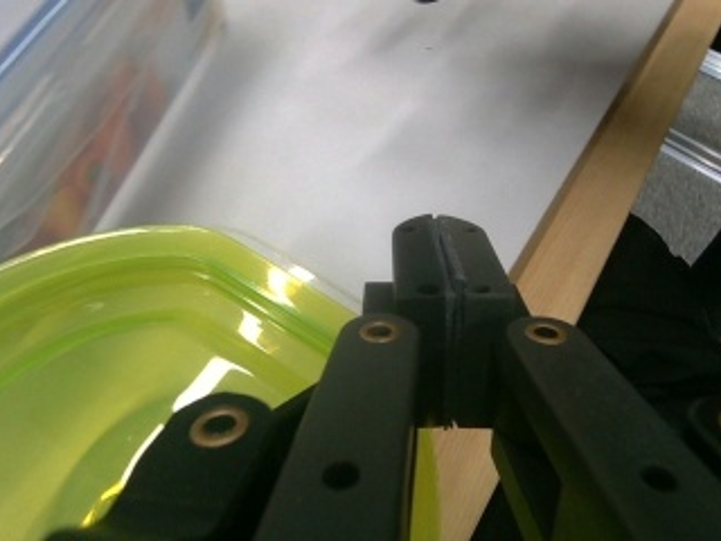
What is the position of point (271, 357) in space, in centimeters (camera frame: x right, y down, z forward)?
(-2.8, 2.8, 16.0)

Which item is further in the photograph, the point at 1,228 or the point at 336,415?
the point at 1,228

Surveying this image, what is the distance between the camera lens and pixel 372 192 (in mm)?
194

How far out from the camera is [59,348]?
0.154m

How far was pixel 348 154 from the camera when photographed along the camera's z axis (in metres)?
0.202

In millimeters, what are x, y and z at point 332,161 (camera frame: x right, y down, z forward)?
(-11, -44, 200)

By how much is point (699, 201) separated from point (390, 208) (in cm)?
102.8

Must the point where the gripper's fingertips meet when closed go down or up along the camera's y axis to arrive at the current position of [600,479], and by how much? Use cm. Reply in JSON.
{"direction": "down", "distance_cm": 2.0}

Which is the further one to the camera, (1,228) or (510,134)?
(510,134)

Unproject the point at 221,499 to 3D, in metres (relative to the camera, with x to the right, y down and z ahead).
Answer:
(-0.015, 0.024, 0.053)

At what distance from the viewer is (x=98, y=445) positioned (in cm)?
13.6

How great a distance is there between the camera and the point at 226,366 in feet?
0.514

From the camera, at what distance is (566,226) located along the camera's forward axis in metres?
0.199

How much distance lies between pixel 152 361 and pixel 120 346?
12 millimetres

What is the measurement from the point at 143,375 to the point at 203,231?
0.048m

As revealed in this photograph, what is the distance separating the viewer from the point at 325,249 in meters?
0.180

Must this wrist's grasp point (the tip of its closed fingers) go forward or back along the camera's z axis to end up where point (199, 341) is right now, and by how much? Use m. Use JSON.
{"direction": "forward", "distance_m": 0.050}

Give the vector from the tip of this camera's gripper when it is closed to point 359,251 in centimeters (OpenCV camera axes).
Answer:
(-1.9, -0.9, 7.1)

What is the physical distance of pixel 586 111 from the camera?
0.228 m

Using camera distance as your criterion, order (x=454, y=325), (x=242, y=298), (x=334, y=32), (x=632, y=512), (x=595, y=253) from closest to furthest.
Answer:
(x=632, y=512)
(x=454, y=325)
(x=242, y=298)
(x=595, y=253)
(x=334, y=32)

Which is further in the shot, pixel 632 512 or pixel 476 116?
pixel 476 116

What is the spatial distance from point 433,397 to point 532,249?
12.2 cm

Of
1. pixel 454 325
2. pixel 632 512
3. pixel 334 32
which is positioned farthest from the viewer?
pixel 334 32

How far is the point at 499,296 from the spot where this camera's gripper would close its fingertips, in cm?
2.5

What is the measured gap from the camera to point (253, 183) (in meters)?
0.191

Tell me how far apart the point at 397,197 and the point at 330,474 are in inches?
5.91

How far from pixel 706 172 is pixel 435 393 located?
1.179 metres
